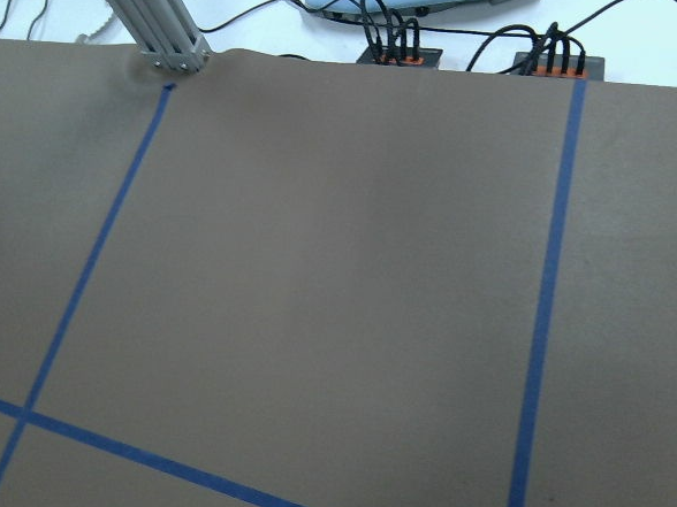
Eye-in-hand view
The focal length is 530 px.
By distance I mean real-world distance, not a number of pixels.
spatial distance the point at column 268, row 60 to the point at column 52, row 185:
10 inches.
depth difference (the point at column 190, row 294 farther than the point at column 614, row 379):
4 inches.
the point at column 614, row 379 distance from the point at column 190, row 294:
13 inches.
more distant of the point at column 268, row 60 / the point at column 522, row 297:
The point at column 268, row 60.
